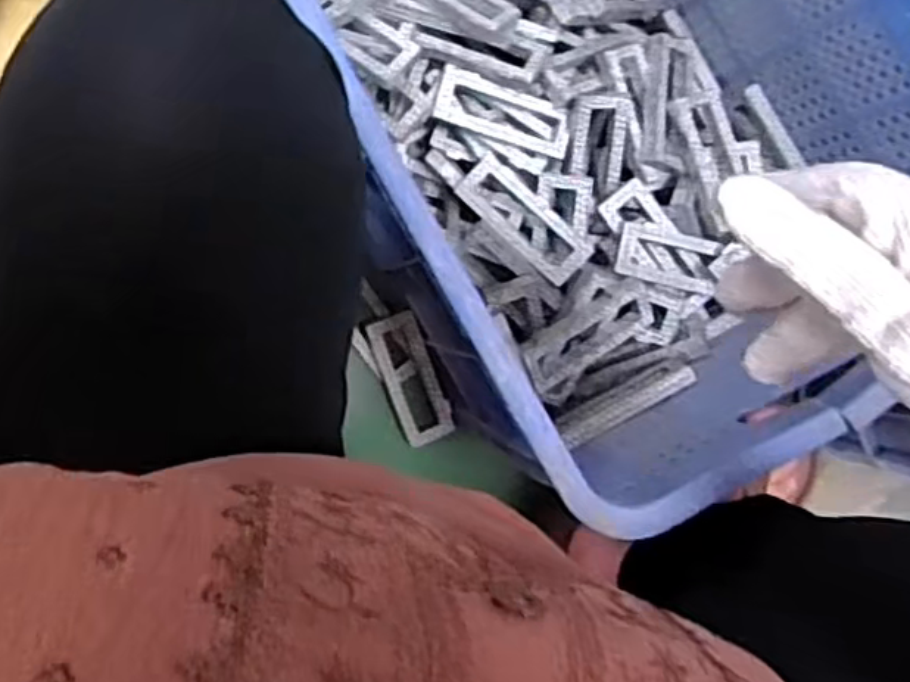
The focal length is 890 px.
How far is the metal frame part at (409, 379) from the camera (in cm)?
75.2
